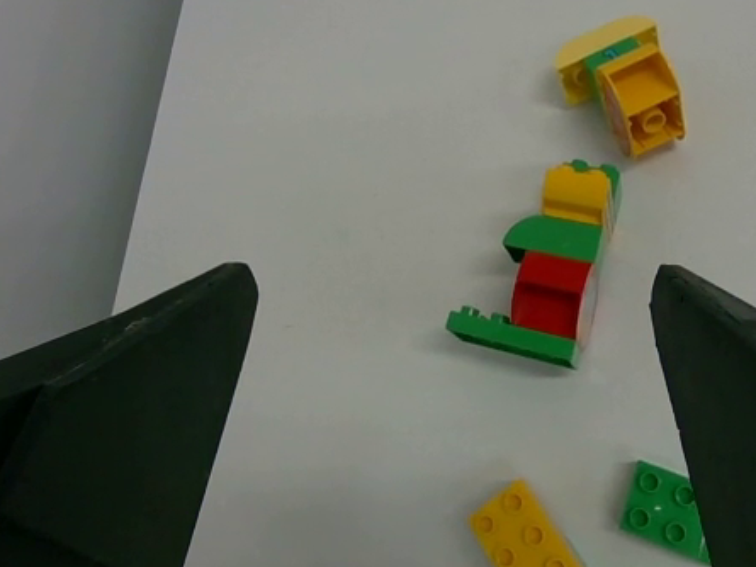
Question: Which half of the photo would you search to find the yellow-orange lego located at (x=575, y=194), right or left? Answer in JSON.
Answer: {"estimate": "right"}

Question: In standard image coordinates, where y grows downward, which of the yellow block located at (x=643, y=94) or the yellow-orange lego located at (x=575, y=194) has the larger y value? Answer in JSON.
Answer: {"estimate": "the yellow-orange lego"}

Question: Looking at a transparency of this image from its reverse side, is the yellow-orange lego located at (x=575, y=194) to the right or left? Answer in JSON.
Answer: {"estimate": "left"}

